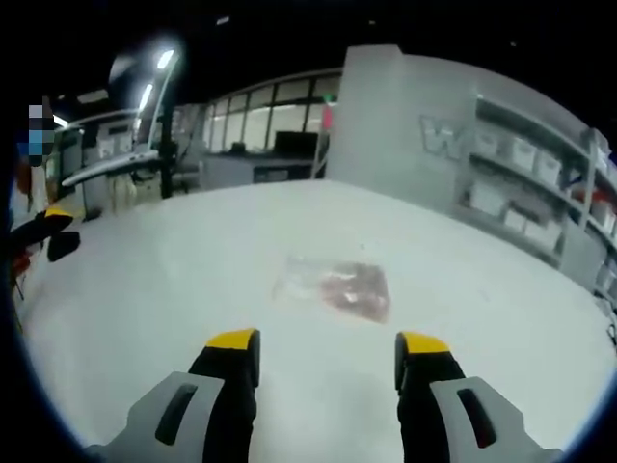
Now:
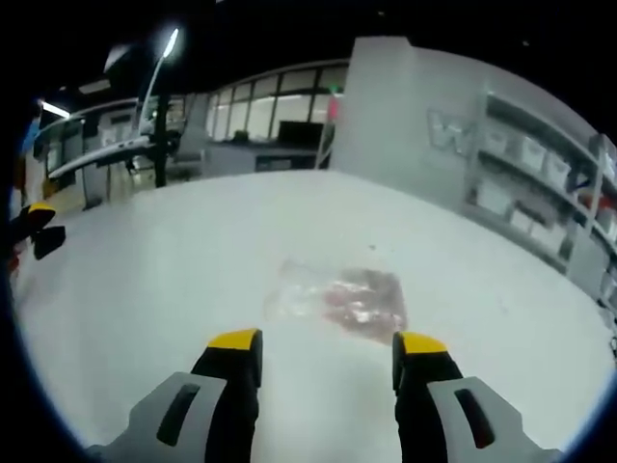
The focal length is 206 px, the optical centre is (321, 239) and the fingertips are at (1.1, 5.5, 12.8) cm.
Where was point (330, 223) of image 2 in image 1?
[327, 227]
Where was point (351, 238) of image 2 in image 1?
[345, 239]
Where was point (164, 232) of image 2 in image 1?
[170, 240]
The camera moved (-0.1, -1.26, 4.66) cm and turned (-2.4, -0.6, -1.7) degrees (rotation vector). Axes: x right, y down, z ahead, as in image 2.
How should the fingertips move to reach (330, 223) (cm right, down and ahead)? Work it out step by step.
Match in image 1: (327, 227)
Lens distortion: small
Without the rotation = (327, 227) rotated by (2.4, 0.6, 1.7) degrees = (330, 219)
Parallax in y = 219 - 223 = -4 px, too small to triangulate
Depth ≈ 36.5 cm
Right of the camera = (x - centre x) * depth / focal length = (330 - 321) * 36.5 / 206 = 1.6 cm
Down from the camera = (y - centre y) * depth / focal length = (223 - 239) * 36.5 / 206 = -2.8 cm
From the fingertips = (right, down, depth) - fingertips = (1.6, -2.8, 36.5) - (1.1, 5.5, 12.8) = (0.5, -8.3, 23.7) cm
If I closed now, would that point be between the fingertips? no
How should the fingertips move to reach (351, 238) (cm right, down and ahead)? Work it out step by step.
Match in image 1: (345, 239)
Lens distortion: small
Without the rotation = (345, 239) rotated by (2.4, 0.6, 1.7) degrees = (347, 231)
Parallax in y = 231 - 238 = -7 px, too small to triangulate
Depth ≈ 32.4 cm
Right of the camera = (x - centre x) * depth / focal length = (351 - 321) * 32.4 / 206 = 4.7 cm
Down from the camera = (y - centre y) * depth / focal length = (238 - 239) * 32.4 / 206 = -0.2 cm
From the fingertips = (right, down, depth) - fingertips = (4.7, -0.2, 32.4) - (1.1, 5.5, 12.8) = (3.6, -5.7, 19.6) cm
If I closed now, would that point be between the fingertips? no
